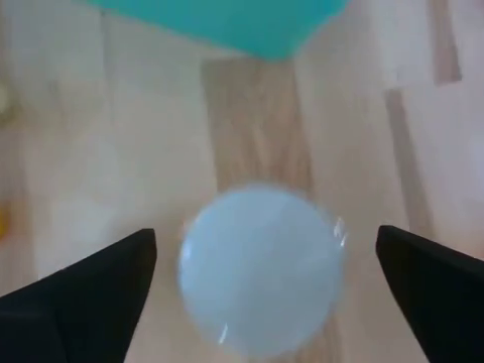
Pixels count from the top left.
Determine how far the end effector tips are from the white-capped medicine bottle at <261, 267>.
10 mm.
